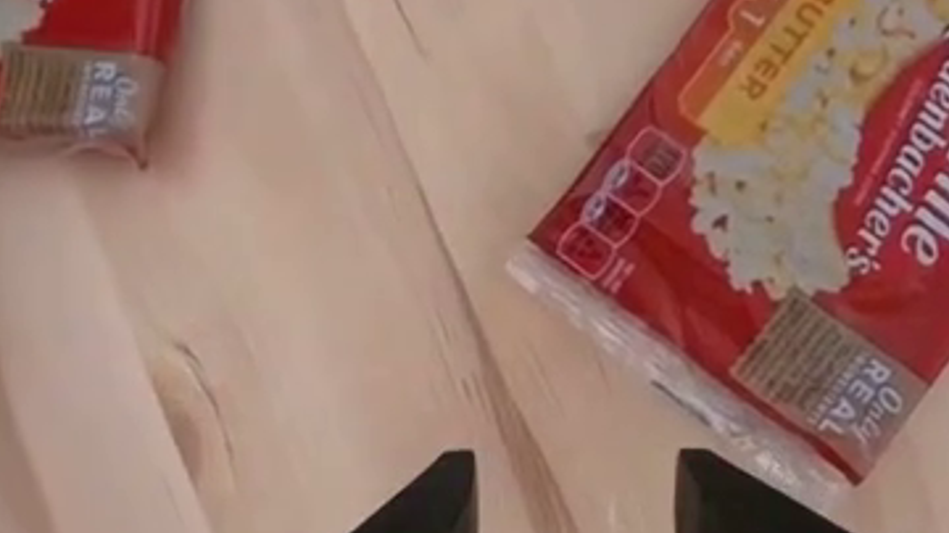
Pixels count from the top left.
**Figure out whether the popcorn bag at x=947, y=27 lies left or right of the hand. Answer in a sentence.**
In the photo, the popcorn bag at x=947, y=27 is found to the right of the gripper.

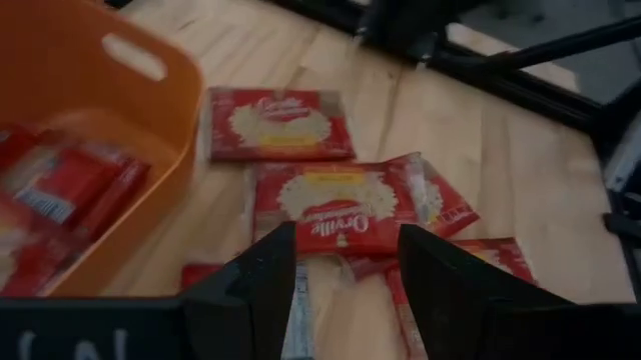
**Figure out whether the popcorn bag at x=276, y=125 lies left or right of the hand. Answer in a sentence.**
In the photo, the popcorn bag at x=276, y=125 is found to the left of the gripper.

